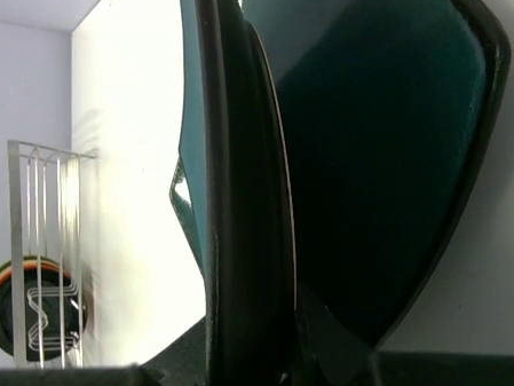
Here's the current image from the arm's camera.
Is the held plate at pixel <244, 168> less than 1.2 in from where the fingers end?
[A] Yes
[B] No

B

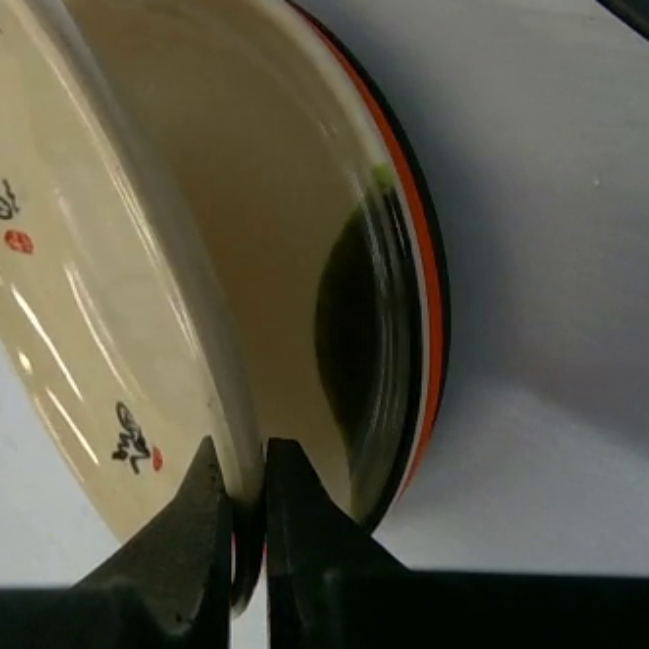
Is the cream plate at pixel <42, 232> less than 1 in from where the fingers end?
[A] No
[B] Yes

A

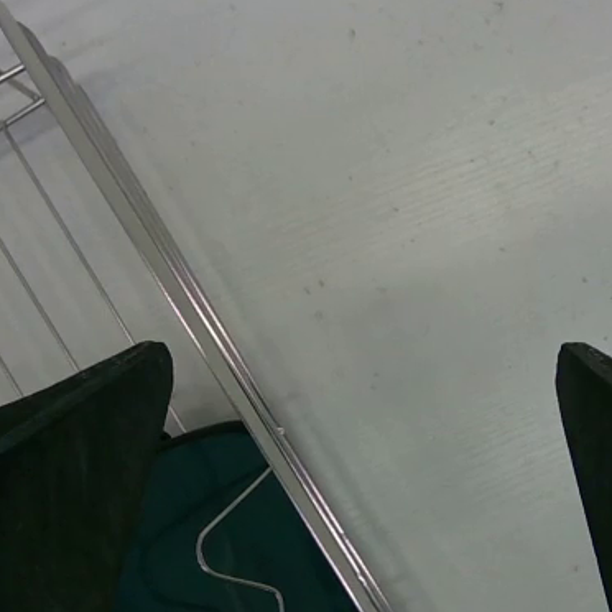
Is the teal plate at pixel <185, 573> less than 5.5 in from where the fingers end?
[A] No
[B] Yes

A

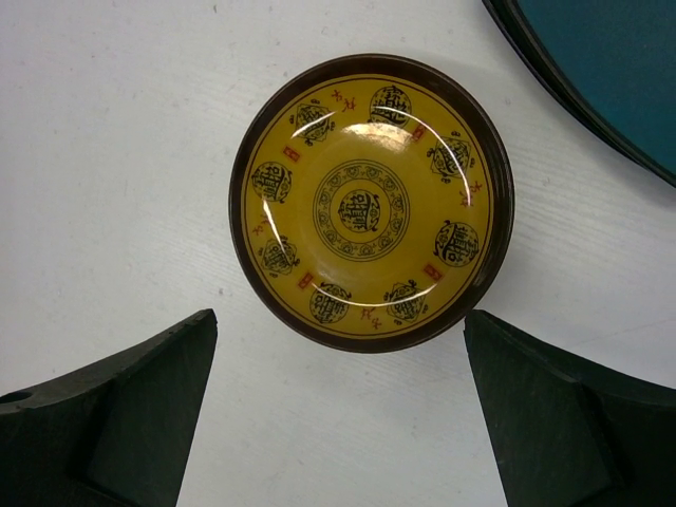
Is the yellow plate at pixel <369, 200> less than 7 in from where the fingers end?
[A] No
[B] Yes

B

